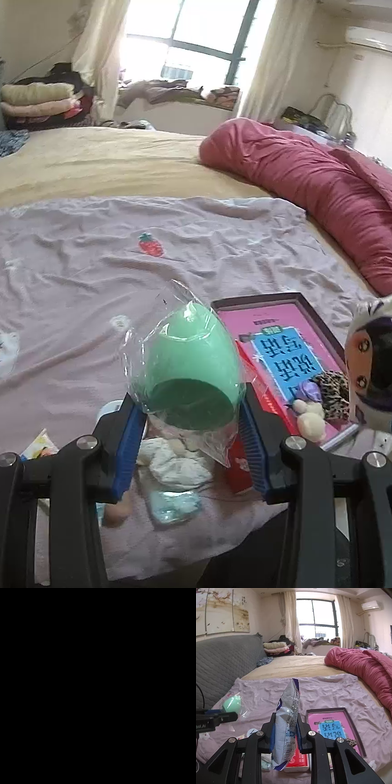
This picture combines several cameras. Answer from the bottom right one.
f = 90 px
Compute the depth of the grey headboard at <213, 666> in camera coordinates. 603 mm
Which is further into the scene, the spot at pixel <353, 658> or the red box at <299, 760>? the spot at pixel <353, 658>
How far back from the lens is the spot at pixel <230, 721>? 130 mm
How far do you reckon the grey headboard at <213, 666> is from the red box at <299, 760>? 944 mm
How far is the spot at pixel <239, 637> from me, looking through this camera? 1126 mm
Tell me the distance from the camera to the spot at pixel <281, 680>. 822 mm
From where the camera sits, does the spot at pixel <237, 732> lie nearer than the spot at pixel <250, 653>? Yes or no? yes
